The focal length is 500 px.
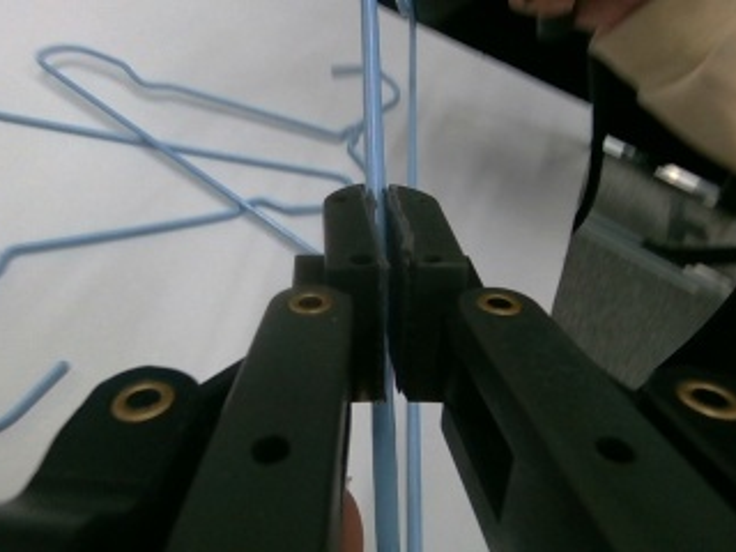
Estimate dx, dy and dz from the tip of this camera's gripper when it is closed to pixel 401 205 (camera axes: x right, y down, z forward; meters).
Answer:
(0.007, -0.011, 0.002)

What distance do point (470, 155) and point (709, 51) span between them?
0.544 ft

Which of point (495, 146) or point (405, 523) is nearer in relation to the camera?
point (405, 523)

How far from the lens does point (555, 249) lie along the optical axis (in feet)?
1.238

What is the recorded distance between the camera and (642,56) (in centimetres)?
34.6

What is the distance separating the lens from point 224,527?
0.149ft

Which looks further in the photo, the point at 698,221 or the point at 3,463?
the point at 698,221

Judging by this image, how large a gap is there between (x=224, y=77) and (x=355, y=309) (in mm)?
351

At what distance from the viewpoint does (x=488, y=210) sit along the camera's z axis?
1.247ft

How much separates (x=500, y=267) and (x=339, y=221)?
267 mm

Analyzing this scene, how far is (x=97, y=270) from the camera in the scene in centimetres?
27.3

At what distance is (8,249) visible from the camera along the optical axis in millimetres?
262

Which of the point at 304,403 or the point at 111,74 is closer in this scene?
the point at 304,403

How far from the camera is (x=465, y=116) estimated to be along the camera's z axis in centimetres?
43.3

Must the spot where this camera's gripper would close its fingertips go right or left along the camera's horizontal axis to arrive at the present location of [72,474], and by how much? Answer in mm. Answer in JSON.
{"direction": "left", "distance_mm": 32}

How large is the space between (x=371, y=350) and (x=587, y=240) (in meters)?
1.299

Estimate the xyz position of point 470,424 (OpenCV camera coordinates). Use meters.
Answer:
(0.016, 0.024, 0.081)

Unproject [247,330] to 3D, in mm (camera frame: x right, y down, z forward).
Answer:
(-68, 30, 279)

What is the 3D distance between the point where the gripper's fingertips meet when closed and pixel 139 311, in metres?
0.204

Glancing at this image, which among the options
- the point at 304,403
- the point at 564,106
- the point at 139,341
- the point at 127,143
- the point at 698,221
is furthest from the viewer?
the point at 698,221

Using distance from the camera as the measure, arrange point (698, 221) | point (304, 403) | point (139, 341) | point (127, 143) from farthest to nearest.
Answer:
point (698, 221), point (127, 143), point (139, 341), point (304, 403)

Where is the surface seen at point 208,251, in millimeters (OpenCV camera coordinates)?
(-97, -15, 298)

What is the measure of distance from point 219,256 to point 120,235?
58mm

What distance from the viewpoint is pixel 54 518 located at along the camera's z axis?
4.3 centimetres

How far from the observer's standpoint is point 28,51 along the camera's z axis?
34.4 centimetres

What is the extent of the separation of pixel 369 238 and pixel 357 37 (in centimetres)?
41.1

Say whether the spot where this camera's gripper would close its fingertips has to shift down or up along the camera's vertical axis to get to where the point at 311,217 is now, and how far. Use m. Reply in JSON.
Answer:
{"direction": "up", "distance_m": 0.035}
